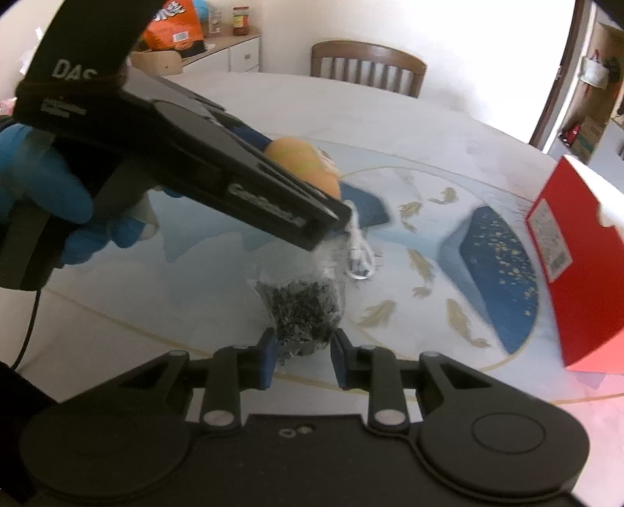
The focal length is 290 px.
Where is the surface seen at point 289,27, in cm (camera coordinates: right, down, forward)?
(-6.4, -97.3, 87.3)

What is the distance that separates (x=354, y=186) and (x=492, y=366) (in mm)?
215

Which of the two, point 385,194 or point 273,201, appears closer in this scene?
point 273,201

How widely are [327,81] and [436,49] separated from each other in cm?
73.1

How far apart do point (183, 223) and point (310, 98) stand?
0.347 m

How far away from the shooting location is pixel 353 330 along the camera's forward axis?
0.194 metres

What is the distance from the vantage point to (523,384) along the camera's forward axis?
169mm

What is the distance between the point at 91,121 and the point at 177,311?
151 mm

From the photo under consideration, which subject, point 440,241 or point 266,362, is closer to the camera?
point 266,362

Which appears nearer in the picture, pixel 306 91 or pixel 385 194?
pixel 385 194

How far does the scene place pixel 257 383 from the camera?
0.096 meters

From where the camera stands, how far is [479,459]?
0.038m

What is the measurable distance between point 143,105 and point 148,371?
83 mm

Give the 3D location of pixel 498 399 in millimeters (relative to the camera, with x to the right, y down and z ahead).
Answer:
(47, 32, 54)

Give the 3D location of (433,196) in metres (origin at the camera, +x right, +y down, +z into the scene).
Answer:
(0.142, -0.081, 0.297)

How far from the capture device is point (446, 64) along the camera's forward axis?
85.5 centimetres

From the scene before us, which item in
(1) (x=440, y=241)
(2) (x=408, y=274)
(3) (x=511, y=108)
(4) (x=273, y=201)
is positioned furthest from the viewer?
(3) (x=511, y=108)

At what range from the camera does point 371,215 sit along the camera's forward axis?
10.49 inches

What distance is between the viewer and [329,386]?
17.0 centimetres

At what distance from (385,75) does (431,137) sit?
78.8cm

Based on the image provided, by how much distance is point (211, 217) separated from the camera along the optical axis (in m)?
0.251

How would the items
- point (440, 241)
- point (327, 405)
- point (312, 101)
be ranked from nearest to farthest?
point (327, 405), point (440, 241), point (312, 101)

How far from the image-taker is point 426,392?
0.249 ft
